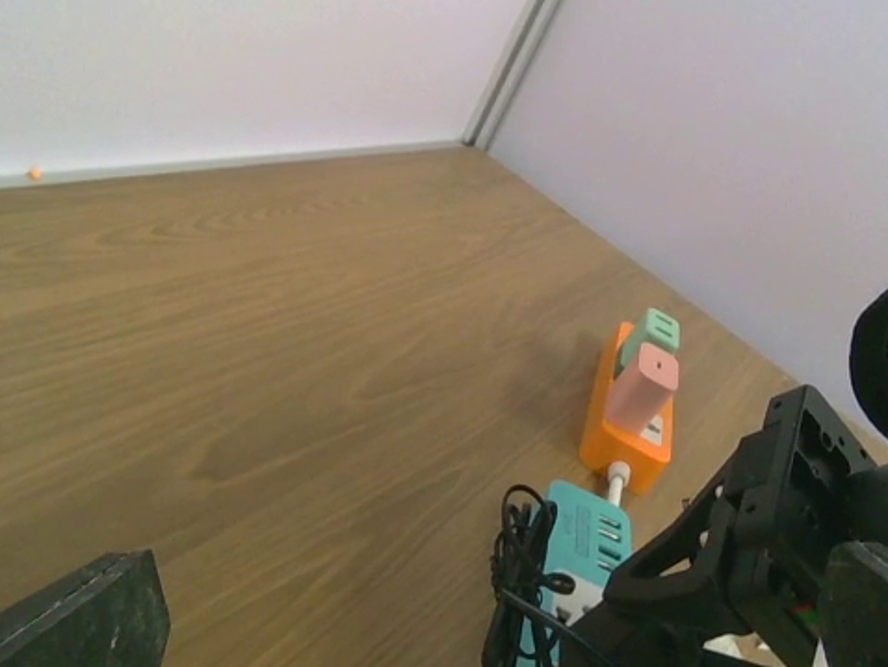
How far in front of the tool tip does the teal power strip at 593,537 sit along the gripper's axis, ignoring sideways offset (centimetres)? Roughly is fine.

21

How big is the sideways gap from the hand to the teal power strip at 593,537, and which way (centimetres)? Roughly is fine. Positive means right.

+5

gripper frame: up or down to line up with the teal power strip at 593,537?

down

